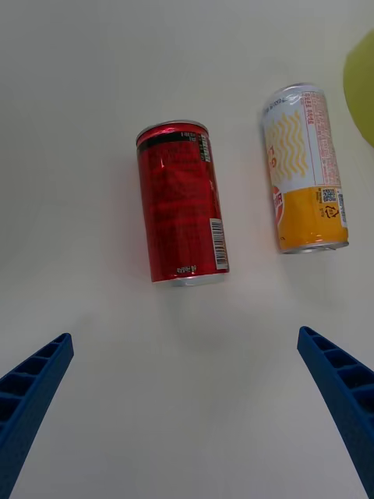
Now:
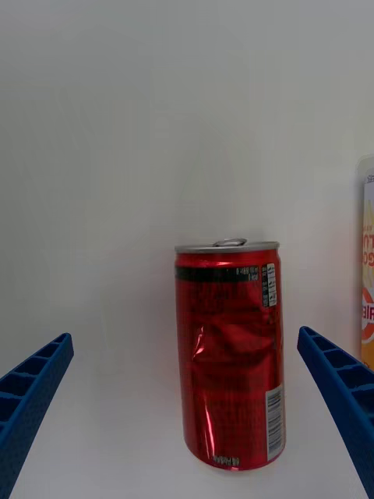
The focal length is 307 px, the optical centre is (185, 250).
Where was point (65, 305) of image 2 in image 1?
[48, 194]
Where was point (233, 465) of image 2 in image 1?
[192, 271]
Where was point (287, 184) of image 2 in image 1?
[212, 122]
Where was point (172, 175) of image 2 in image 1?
[129, 109]
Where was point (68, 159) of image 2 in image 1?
[50, 90]
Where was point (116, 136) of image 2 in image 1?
[87, 79]
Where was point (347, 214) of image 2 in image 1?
[256, 146]
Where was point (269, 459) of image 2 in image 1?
[218, 269]
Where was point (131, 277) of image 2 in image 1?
[101, 176]
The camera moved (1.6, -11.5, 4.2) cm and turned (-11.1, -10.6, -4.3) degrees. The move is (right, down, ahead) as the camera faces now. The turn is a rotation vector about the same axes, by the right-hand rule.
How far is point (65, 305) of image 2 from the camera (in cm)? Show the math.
Match in image 1: (48, 194)
Lens distortion: small
Without the rotation = (48, 194) rotated by (11.1, 10.6, 4.3) degrees = (113, 127)
Shift in y = 127 - 305 = -178 px
Pixels from centre = 127 - 250 = -123 px
Depth = (focal length * move down - pixels from centre * move ahead) / shift = (307 * (-11.5) - (-123) * 4.2) / (-178) = (-3530.5 - (-516.6)) / (-178) = -3013.9 / (-178) = 16.9 cm
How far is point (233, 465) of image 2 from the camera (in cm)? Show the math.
Match in image 1: (192, 271)
Lens distortion: too large to triangulate
Estimated depth ≈ 13.3 cm
